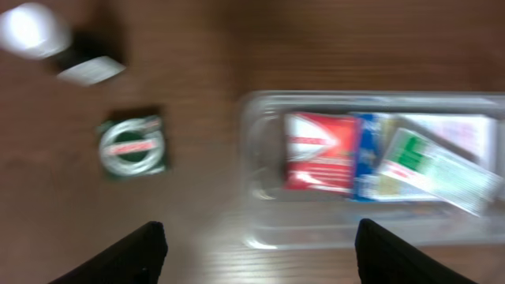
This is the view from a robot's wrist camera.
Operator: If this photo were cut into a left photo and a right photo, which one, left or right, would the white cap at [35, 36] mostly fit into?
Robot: Left.
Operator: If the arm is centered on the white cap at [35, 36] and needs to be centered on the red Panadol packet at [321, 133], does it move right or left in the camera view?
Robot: Right.
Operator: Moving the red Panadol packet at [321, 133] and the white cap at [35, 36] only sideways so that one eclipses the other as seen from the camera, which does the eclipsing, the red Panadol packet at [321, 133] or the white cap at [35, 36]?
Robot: The white cap.
